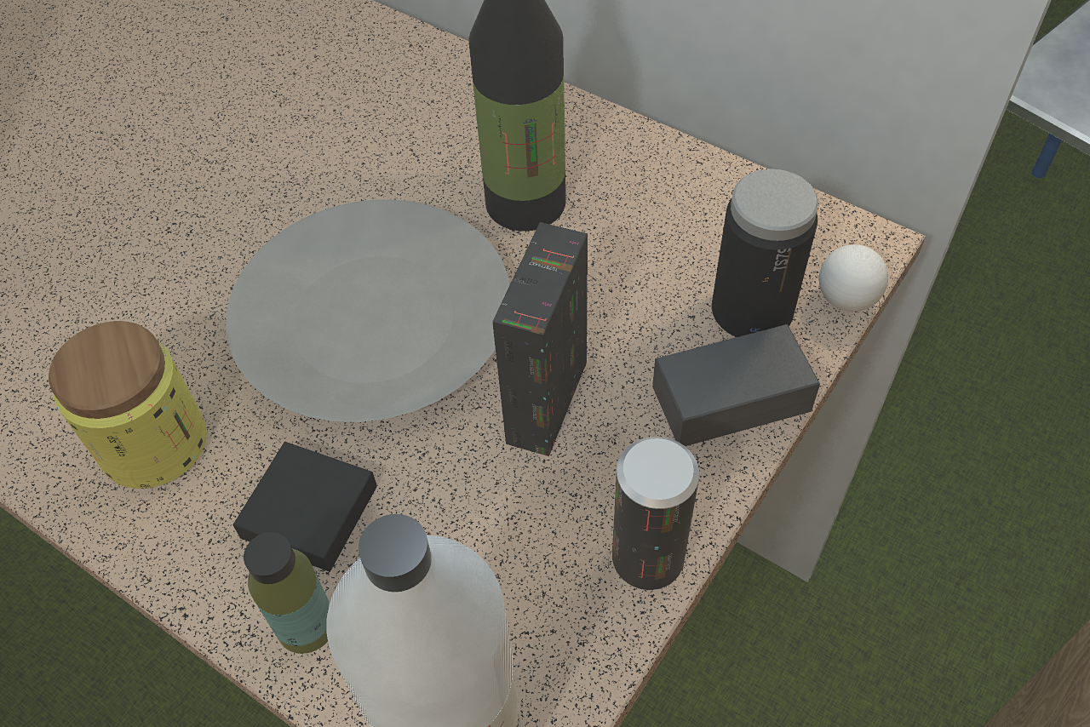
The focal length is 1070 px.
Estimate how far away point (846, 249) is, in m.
0.895
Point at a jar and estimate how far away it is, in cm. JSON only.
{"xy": [764, 251], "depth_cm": 81.2}
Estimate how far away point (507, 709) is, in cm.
59.5
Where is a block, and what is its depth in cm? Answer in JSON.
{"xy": [734, 385], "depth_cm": 83.3}
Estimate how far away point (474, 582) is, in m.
0.513
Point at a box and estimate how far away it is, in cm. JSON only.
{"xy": [542, 337], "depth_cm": 72.1}
